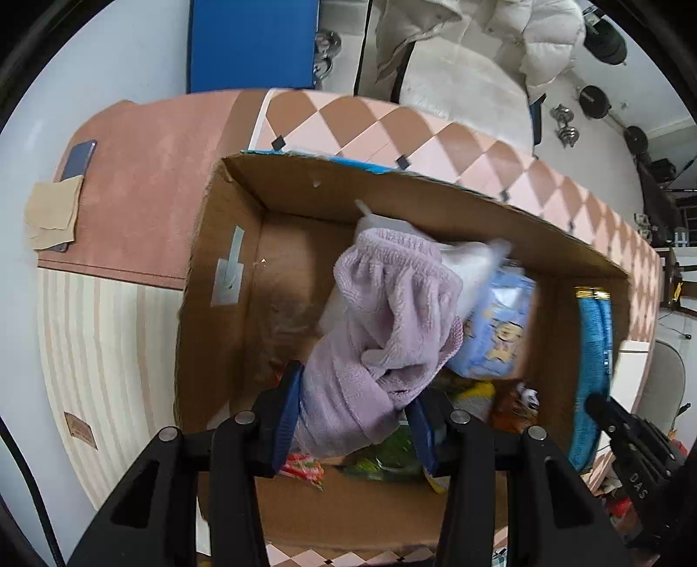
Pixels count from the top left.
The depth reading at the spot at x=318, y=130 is 21.5 cm.
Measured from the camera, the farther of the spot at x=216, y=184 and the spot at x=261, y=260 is the spot at x=261, y=260.
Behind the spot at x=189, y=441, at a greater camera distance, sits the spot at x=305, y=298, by 15.5 cm.
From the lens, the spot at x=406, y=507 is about 18.1 cm away.
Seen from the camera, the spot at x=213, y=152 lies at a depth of 20.8 cm.
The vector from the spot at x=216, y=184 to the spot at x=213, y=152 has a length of 14.1 cm.
